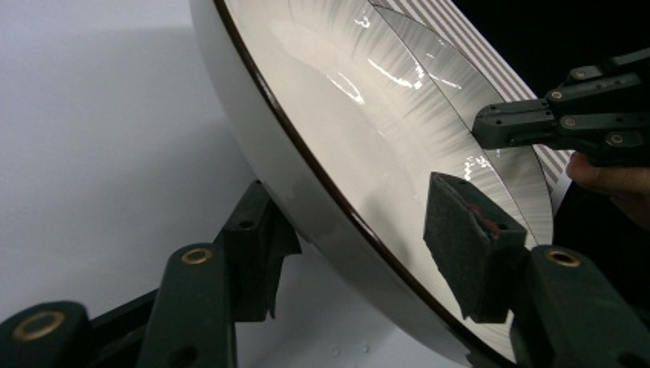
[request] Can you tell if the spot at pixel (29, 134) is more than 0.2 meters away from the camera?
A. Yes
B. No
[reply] B.
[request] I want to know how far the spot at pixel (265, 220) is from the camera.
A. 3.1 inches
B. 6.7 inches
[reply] A.
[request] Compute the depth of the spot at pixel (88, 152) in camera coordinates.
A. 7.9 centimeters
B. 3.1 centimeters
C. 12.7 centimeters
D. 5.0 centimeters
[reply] C.
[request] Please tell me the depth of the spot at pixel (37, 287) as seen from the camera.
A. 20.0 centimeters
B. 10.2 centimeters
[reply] B.
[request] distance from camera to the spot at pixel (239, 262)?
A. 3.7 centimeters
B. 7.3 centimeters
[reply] B.
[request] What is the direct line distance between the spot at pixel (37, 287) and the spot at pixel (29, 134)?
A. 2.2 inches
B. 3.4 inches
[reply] A.
